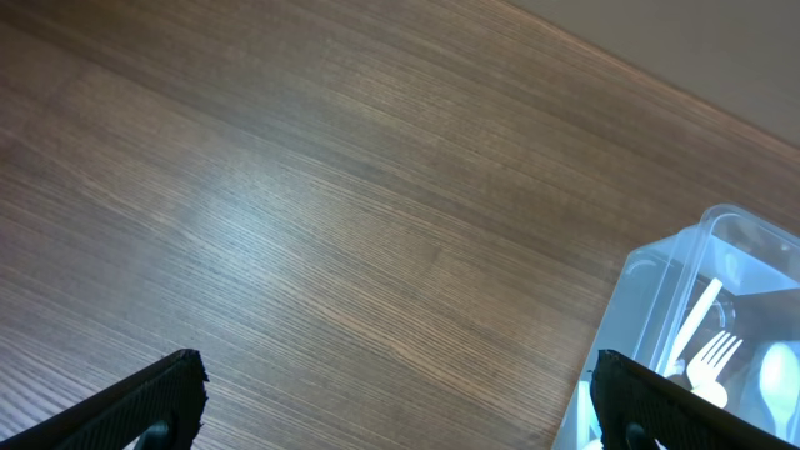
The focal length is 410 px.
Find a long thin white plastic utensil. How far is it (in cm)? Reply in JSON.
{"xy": [701, 308], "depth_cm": 35.5}
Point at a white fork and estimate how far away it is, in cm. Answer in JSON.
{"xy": [706, 364], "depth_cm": 34.8}
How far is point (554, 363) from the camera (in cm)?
34.0
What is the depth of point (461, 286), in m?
0.35
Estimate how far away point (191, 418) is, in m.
0.09
